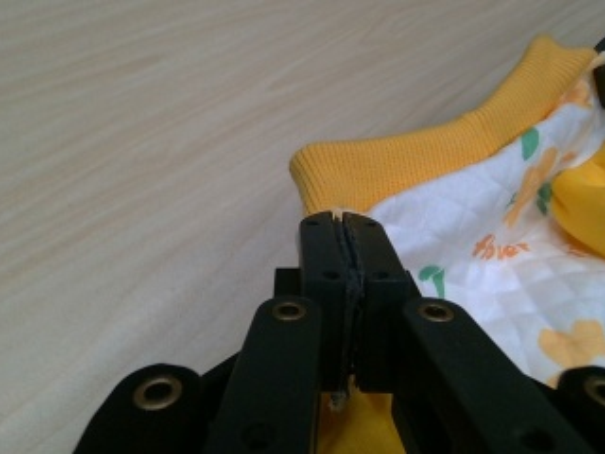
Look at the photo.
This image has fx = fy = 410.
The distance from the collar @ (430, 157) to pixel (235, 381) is 8.5 cm.
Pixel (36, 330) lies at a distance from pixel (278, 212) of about 10.7 cm.
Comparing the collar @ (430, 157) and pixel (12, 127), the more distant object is pixel (12, 127).
